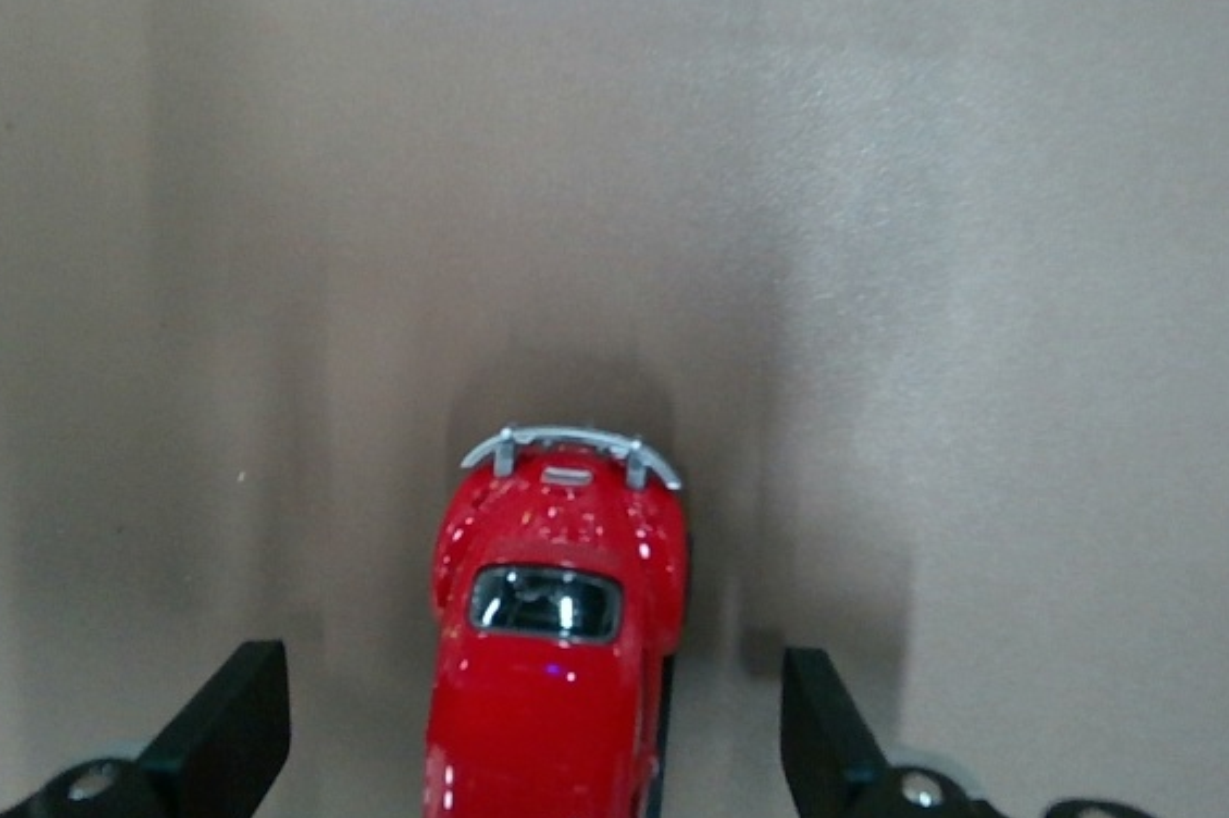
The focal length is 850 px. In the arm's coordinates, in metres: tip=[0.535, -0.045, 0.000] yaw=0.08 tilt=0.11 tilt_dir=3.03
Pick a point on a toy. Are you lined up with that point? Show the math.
Toy: pixel (557, 592)
Where the gripper would land: (543, 668)
Gap right in the picture ≈ 0.007 m
Gap up in the picture ≈ 0.029 m
Picture right, in the arm's axes = (cos(yaw), sin(yaw)) = (cos(0.08), sin(0.08)) = (0.997, 0.080)
Picture up, in the arm's axes = (-sin(yaw), cos(yaw)) = (-0.080, 0.997)
Move = gap right · picture right + gap up · picture up = 0.007 · (0.997, 0.080) + 0.029 · (-0.080, 0.997) = (0.005, 0.029) m
Goal = tip + move = (0.535, -0.045) + (0.005, 0.029) = (0.540, -0.016) m
Distance to move = √(0.005² + 0.029²) = 0.029 m
Lined up (within 0.02 m)? 0.029 ≥ 0.02, so no
